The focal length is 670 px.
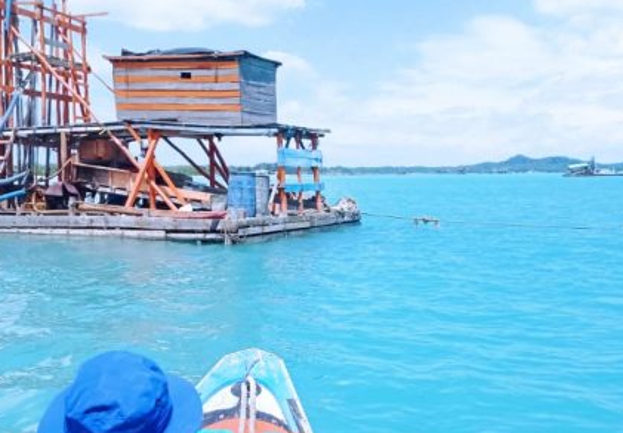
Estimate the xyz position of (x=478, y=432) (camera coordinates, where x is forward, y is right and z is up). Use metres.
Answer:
(8.23, 2.07, -2.68)

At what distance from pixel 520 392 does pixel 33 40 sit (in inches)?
1095

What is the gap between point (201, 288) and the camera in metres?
16.6

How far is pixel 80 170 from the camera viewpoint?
97.5 feet

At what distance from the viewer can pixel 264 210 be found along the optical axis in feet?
88.8

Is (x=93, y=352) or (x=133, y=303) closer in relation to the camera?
(x=93, y=352)

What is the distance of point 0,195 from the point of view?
28425mm

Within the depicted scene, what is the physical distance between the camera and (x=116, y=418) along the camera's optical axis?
2.08 metres

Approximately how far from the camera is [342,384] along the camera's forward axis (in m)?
9.92

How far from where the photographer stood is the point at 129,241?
2490 cm

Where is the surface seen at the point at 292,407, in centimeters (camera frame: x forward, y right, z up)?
(588, -17, -170)

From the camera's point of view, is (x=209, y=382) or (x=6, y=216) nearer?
(x=209, y=382)

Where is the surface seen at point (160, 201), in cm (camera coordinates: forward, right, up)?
(2730, -617, 59)

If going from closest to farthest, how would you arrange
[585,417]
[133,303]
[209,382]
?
1. [209,382]
2. [585,417]
3. [133,303]

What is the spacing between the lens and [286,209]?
29.3 m

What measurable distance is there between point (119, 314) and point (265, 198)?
13972 mm

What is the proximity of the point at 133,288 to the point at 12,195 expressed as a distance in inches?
574

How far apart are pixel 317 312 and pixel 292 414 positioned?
8.98 metres

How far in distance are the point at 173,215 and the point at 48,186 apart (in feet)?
23.4

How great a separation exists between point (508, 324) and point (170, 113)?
18.3 m

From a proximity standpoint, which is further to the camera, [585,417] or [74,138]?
[74,138]

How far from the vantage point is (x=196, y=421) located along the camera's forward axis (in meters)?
2.34

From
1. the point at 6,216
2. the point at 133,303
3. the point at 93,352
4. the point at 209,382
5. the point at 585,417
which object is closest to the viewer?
the point at 209,382
